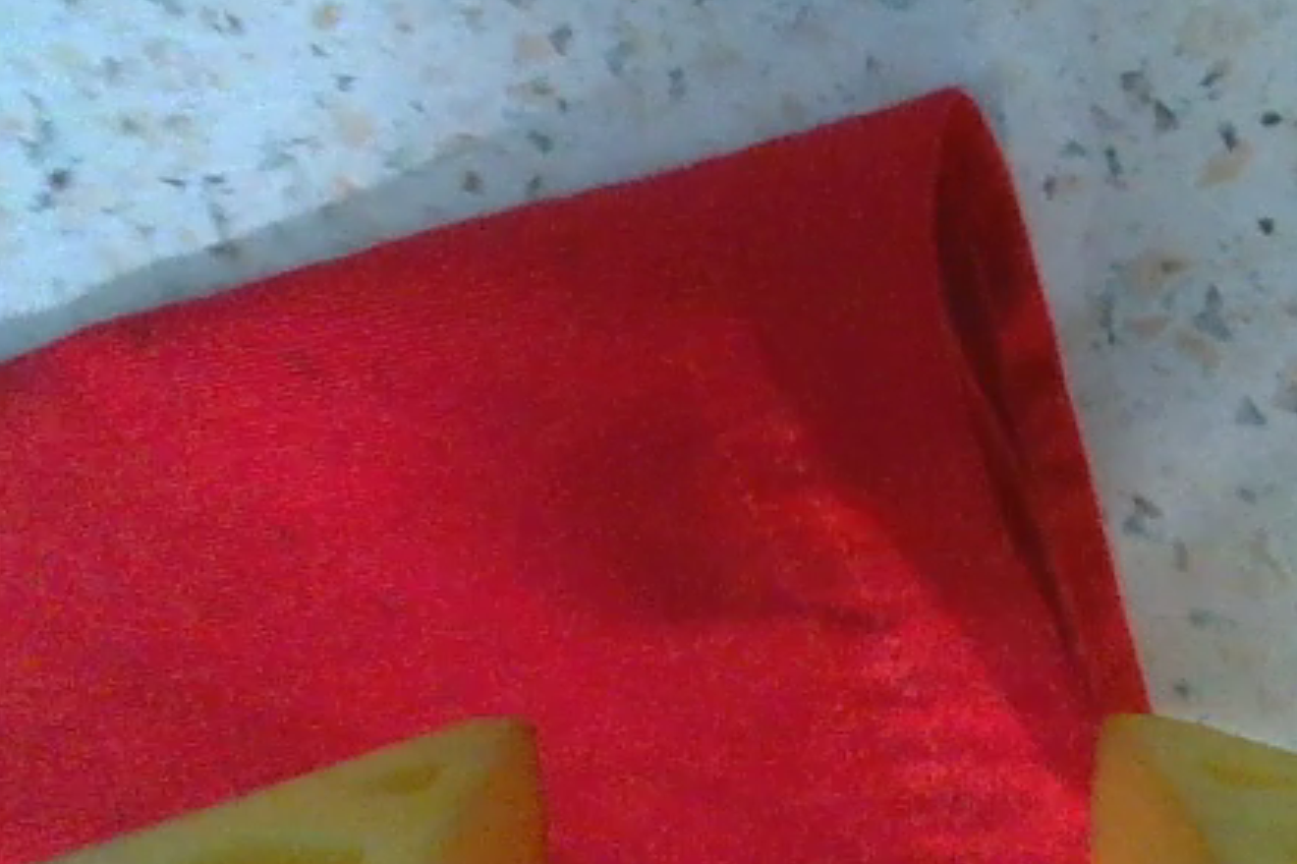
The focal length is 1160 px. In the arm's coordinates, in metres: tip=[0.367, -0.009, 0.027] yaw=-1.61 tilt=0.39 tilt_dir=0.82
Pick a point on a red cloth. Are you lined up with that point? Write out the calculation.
Red cloth: at (688, 470)
Spot straight below the gripper: (853, 708)
Offset right in the picture ≈ -0.015 m
Offset up in the picture ≈ 0.021 m
Picture right, in the arm's axes = (cos(yaw), sin(yaw)) = (cos(-1.61), sin(-1.61)) = (-0.039, -0.999)
Picture up, in the arm's axes = (-sin(yaw), cos(yaw)) = (0.999, -0.039)
Move = offset right × picture right + offset up × picture up = -0.015 × (-0.039, -0.999) + 0.021 × (0.999, -0.039) = (0.022, 0.014) m
Goal = tip + move = (0.367, -0.009) + (0.022, 0.014) = (0.389, 0.005) m
Distance to move = √(0.022² + 0.014²) = 0.026 m
Lined up (within 0.02 m)? 0.026 ≥ 0.02, so no
